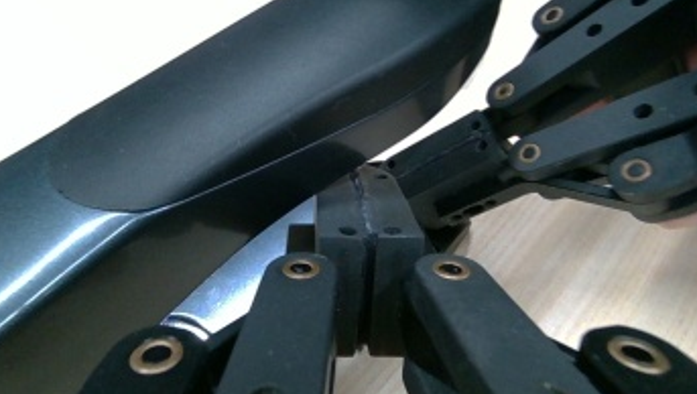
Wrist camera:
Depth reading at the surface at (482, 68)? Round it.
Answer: 23 centimetres
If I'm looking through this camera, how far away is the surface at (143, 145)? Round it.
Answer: 7 centimetres
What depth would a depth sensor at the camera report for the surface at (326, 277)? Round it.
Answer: 7 centimetres
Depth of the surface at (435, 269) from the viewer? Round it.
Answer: 7 centimetres
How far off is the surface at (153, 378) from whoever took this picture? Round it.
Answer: 5 centimetres
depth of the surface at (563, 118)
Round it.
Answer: 12 centimetres
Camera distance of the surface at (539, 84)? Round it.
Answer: 11 centimetres
